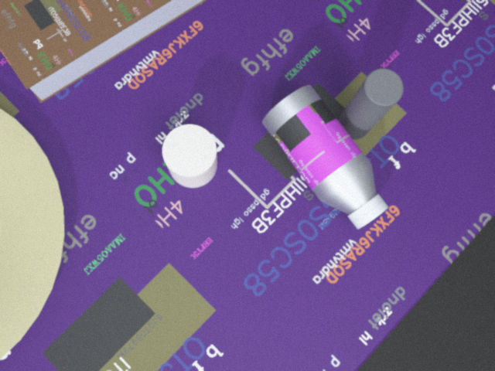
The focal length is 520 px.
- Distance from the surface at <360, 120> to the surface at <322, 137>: 3.4 cm
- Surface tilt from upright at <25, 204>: 83 deg
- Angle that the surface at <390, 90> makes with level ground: 0 deg
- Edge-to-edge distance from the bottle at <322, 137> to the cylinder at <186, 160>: 4.4 cm
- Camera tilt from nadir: 11 deg
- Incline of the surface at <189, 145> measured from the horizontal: 0 deg
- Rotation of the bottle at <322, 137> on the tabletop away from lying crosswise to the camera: 54 deg
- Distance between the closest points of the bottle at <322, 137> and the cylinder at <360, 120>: 0.6 cm
